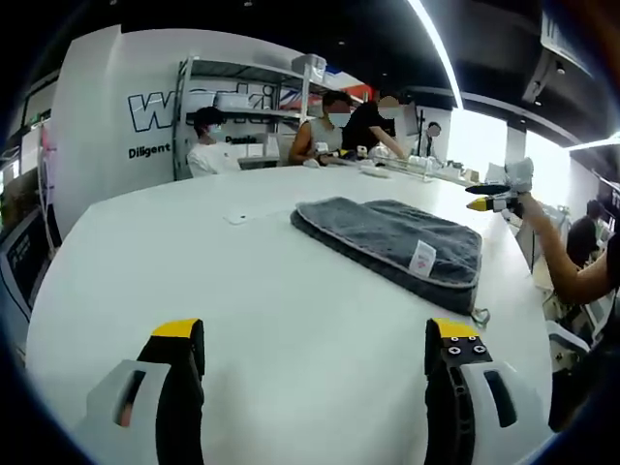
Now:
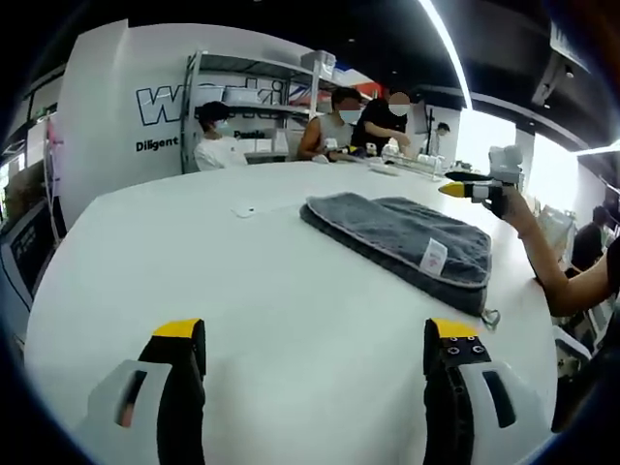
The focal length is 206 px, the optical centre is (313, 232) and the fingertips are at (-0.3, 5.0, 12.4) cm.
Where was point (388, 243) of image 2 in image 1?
[377, 246]
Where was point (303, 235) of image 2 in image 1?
[293, 241]
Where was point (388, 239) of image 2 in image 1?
[378, 243]
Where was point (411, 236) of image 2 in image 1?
[400, 239]
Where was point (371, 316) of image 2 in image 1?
[361, 318]
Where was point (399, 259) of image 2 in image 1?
[387, 262]
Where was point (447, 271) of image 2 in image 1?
[435, 272]
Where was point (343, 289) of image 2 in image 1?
[333, 292]
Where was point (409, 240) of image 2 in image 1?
[398, 243]
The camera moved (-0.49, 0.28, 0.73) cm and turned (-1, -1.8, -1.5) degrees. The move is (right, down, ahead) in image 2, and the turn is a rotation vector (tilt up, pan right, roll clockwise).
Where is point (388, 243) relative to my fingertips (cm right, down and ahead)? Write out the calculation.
Match in image 1: (377, 246)
Lens distortion: small
Corrected for the turn = (377, 246) rotated by (1, 1.8, 1.5) degrees = (384, 244)
Parallax in x = 384 - 388 = -4 px, too small to triangulate
Estimated depth ≈ 27.5 cm
Right of the camera ≈ 10.5 cm
Down from the camera ≈ 1.6 cm
From the fingertips = (right, down, depth) - fingertips = (10.5, 1.6, 27.5) - (-0.3, 5.0, 12.4) = (10.8, -3.4, 15.1) cm
Would the fingertips close on that exact spot? no
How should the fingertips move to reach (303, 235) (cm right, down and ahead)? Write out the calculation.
Match in image 1: (293, 241)
Lens distortion: small
Corrected for the turn = (293, 241) rotated by (1, 1.8, 1.5) degrees = (299, 237)
Parallax in x = 299 - 303 = -4 px, too small to triangulate
Estimated depth ≈ 31.7 cm
Right of the camera = (x - centre x) × depth / focal length = (303 - 313) × 31.7 / 206 = -1.5 cm
Down from the camera = (y - centre y) × depth / focal length = (235 - 232) × 31.7 / 206 = 0.5 cm
From the fingertips = (right, down, depth) - fingertips = (-1.5, 0.5, 31.7) - (-0.3, 5.0, 12.4) = (-1.2, -4.5, 19.3) cm
Would the fingertips close on that exact spot? no
